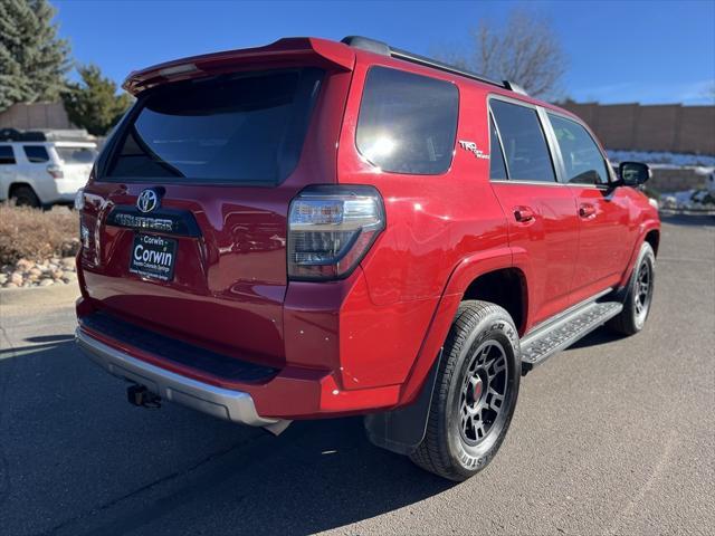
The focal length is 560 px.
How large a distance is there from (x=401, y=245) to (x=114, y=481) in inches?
77.9

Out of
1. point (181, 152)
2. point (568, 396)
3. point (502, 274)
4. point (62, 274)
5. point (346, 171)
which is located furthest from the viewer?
point (62, 274)

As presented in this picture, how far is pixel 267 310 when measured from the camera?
2227 millimetres

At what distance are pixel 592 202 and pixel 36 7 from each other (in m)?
45.6

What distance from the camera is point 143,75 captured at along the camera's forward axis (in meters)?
2.91

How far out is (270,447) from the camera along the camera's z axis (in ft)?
10.8

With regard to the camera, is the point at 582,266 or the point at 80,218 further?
the point at 582,266

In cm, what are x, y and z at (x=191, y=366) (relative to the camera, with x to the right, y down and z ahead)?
(-70, 42, 237)

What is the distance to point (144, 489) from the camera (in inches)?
112

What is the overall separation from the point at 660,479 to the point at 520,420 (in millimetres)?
879

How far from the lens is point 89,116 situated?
3688 cm

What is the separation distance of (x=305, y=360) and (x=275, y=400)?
199 millimetres

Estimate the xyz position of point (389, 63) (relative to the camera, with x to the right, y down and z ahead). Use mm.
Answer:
(147, -949, 2578)

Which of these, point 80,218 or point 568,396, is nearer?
point 80,218

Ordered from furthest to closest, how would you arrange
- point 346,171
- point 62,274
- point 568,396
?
point 62,274
point 568,396
point 346,171

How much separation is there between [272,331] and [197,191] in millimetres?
708

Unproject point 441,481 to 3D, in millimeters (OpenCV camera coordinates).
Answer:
(447, 1133, 2949)

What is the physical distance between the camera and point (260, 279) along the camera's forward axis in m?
2.24

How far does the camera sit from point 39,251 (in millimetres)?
7480

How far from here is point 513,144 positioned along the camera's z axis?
3.47 metres

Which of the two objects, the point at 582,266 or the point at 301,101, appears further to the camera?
the point at 582,266

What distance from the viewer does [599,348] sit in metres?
5.06

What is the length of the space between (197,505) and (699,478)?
2622 mm
